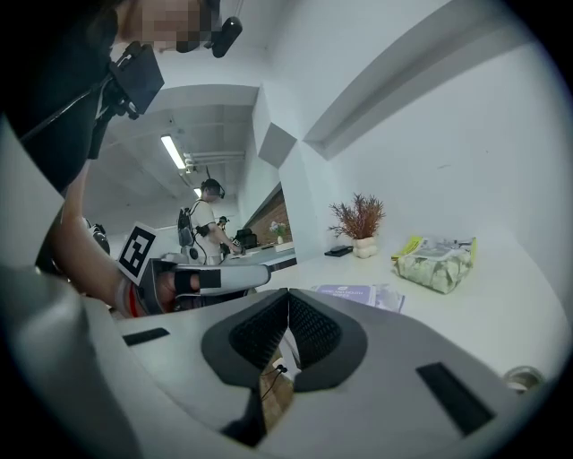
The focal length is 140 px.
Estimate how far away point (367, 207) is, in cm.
48.1
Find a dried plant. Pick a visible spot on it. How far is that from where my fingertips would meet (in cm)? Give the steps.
Where the fingertips would meet: pixel (279, 290), depth ≈ 10.7 cm
Dried plant: pixel (361, 219), depth ≈ 49.5 cm
Forward = object depth - fingertip depth = 49.5 - 10.7 = 38.8 cm
Right of the fingertips ≈ 29.3 cm
Down from the fingertips ≈ -8.3 cm
Total distance = √(forward² + right² + down²) = √(38.8² + 29.3² + (-8.3)²) = 49.3 cm
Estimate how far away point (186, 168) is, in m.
2.794
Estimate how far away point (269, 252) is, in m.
1.337
